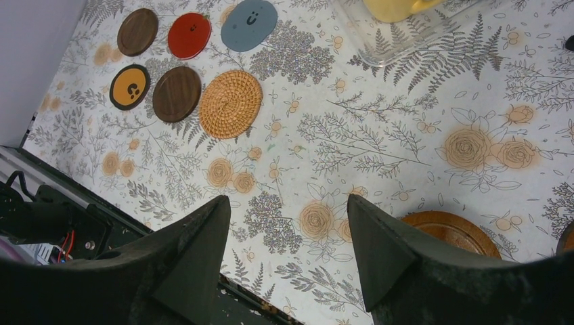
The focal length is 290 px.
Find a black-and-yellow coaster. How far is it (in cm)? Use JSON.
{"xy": [130, 82], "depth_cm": 48.9}
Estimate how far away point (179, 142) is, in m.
0.428
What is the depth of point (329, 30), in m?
0.372
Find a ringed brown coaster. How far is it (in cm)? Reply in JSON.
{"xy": [230, 105], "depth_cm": 39.8}
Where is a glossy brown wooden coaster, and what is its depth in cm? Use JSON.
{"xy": [443, 225], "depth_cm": 27.6}
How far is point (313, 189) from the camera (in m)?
0.340
